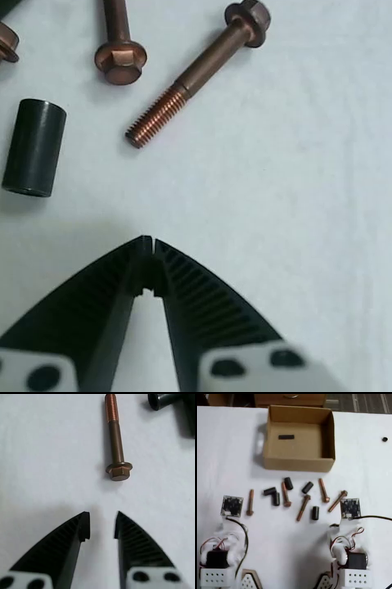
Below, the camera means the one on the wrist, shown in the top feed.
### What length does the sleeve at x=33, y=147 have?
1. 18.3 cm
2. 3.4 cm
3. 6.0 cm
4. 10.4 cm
2

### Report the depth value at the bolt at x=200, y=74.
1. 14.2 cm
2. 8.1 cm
1

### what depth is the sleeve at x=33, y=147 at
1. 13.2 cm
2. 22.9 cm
1

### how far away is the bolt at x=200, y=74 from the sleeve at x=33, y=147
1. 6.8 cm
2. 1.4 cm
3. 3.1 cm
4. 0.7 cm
1

